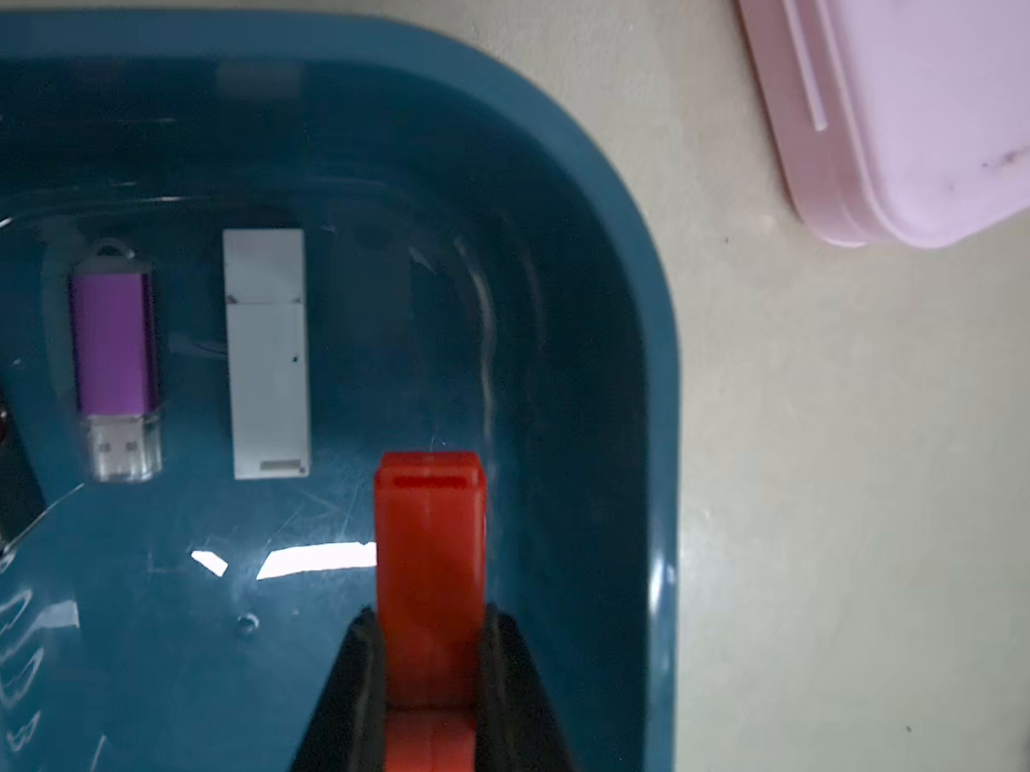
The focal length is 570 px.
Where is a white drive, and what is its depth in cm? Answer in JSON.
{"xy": [265, 356], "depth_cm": 13.4}
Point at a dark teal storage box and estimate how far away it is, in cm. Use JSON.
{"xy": [652, 356], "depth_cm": 8.4}
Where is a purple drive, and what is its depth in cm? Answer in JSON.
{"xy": [113, 348], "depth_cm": 12.9}
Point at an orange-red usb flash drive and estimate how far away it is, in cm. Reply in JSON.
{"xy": [429, 533], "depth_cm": 8.1}
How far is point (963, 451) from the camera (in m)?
0.165
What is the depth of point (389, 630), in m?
0.083
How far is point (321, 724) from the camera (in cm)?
7.0
